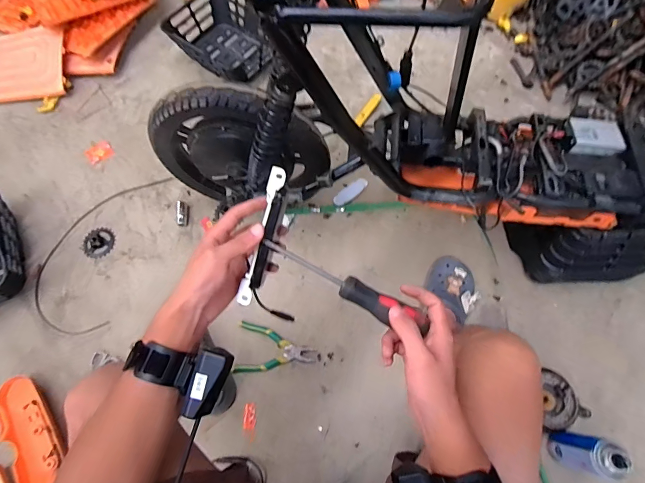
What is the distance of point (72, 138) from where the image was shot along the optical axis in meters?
1.115

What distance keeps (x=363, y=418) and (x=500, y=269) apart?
1.595 ft

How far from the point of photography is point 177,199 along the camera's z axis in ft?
3.396

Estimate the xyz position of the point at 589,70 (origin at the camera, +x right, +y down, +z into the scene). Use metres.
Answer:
(0.781, -0.502, 1.086)

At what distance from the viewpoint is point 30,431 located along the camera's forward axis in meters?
0.826

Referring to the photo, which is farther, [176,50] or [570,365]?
[176,50]

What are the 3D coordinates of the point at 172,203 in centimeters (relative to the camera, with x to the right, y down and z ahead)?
(-41.7, -10.5, 103.1)

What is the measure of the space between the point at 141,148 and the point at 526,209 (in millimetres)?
1032

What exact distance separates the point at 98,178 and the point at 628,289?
1.431 m

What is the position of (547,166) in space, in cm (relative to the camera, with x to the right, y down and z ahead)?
(42.5, -14.1, 70.3)

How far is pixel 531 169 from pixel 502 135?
0.288 feet

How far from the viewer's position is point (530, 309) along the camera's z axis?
0.899 m

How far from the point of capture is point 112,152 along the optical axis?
1101 mm

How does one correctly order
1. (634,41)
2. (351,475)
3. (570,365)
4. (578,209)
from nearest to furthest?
1. (578,209)
2. (351,475)
3. (570,365)
4. (634,41)

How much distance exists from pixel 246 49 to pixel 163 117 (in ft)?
2.266

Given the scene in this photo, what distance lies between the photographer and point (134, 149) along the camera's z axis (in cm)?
110.7

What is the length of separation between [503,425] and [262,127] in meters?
0.522

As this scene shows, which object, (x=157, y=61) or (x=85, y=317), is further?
(x=157, y=61)

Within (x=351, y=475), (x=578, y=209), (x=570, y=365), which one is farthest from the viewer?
(x=570, y=365)

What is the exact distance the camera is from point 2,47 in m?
1.183

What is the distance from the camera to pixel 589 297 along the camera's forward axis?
904 millimetres

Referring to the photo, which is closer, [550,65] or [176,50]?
[550,65]

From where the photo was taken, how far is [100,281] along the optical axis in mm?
964
